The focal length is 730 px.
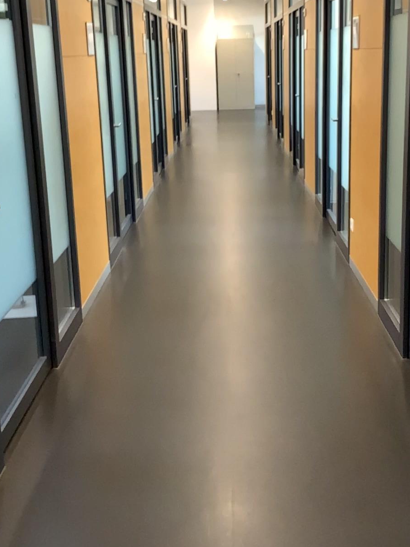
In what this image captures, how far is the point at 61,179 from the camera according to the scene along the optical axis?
13.0 ft

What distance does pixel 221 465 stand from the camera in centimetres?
291

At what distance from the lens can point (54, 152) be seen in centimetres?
387

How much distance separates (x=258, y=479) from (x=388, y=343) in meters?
1.43

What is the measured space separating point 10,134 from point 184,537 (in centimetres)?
179

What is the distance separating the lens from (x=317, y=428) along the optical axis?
3.15 metres

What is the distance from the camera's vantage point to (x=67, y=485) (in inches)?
111

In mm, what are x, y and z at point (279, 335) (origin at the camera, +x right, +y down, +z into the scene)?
(421, 350, 4141)

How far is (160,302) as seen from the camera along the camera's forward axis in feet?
15.6

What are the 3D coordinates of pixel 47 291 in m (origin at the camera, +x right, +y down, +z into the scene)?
(-0.80, 0.09, 3.77)

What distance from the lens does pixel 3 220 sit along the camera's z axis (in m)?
3.10

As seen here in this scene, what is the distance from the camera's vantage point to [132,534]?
8.37 ft

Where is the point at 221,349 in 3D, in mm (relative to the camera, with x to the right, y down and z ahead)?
(91, 408, 3991)

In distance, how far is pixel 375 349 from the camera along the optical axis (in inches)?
153
